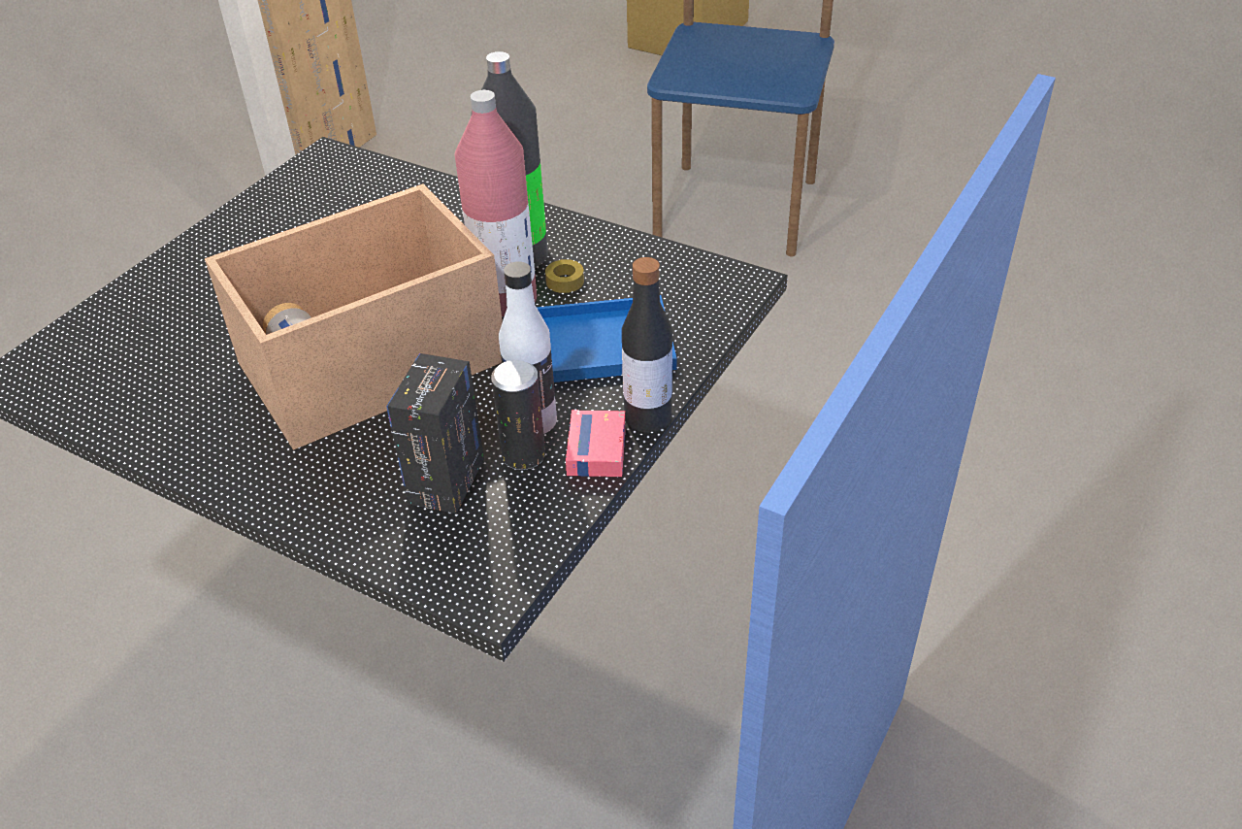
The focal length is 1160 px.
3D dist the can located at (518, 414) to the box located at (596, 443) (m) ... 0.11
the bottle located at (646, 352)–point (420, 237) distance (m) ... 0.42
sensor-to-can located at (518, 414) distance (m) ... 1.32
